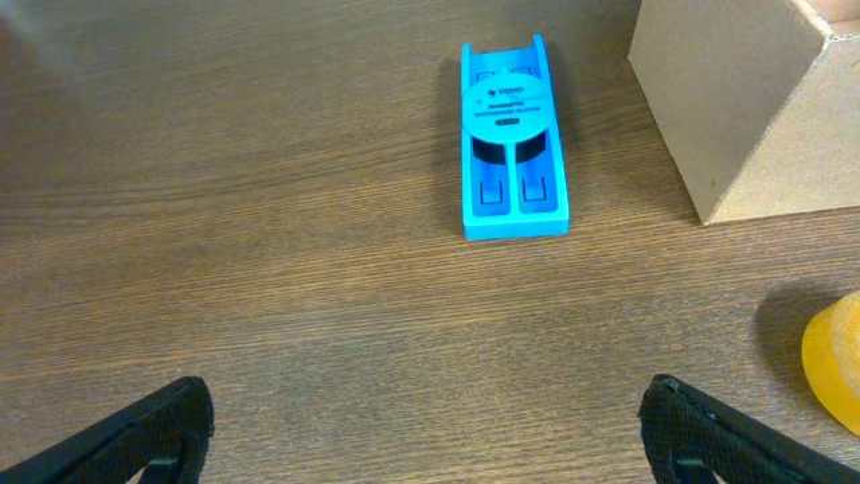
How deep is the yellow tape roll relative to the fingertips, in the gripper's pointing direction? (Unit: millimetres) A rough figure will do.
=> 57mm or so.
Would you say the yellow tape roll is left or right of the gripper?
=> Going by the photo, right.
How much left-right adjustment before the fingers are lined up with the blue holder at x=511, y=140? (Unit: millimetres) A rough figure will do.
=> My estimate is 43mm to the right.
To get the blue holder straight ahead of the gripper, up or down in its camera view?
=> Go up to aim at the blue holder.
Along the gripper's axis, how far is the blue holder ahead of the jaws? (Unit: millimetres) A rough figure will do.
=> Roughly 160mm.
